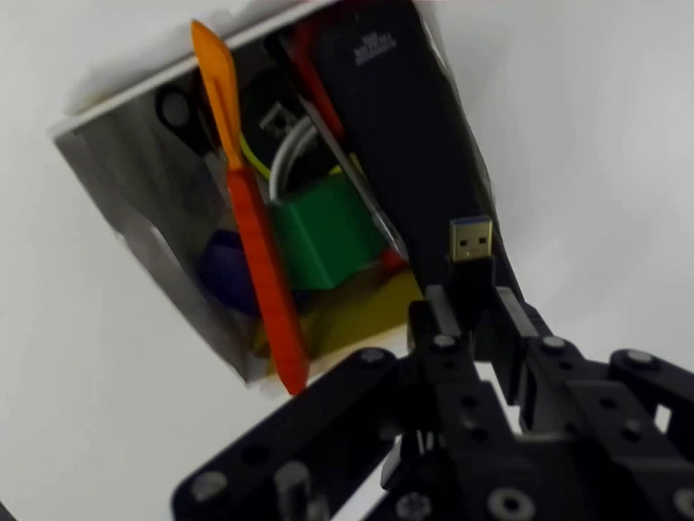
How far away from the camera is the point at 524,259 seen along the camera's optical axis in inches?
15.15

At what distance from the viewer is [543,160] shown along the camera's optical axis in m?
0.346

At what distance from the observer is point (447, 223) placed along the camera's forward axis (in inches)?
9.51

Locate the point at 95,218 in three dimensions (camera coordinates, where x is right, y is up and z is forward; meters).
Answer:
(-0.180, 0.030, 0.366)

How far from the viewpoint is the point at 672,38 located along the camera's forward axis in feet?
1.008

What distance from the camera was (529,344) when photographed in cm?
12.5

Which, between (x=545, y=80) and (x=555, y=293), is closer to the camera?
(x=545, y=80)

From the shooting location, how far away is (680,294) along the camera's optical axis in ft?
1.321

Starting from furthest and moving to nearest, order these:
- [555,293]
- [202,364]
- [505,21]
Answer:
[202,364] → [555,293] → [505,21]

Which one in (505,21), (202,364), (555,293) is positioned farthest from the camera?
(202,364)

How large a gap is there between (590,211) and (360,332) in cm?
20.2

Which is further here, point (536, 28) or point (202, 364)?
point (202, 364)

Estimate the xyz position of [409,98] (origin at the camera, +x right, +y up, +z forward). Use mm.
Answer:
(28, 72, 218)

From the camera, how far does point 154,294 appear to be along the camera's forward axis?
1.303 ft

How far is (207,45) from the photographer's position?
0.213 metres

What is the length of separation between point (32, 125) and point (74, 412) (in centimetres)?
25.8

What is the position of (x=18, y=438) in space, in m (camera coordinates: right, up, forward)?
(-0.301, -0.164, 0.473)

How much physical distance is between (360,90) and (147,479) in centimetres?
45.7

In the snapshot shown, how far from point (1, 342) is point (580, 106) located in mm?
480

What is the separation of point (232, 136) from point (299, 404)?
0.516 ft

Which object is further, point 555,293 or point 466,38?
point 555,293

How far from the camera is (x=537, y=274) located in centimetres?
39.2

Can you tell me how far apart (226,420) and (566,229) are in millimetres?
342
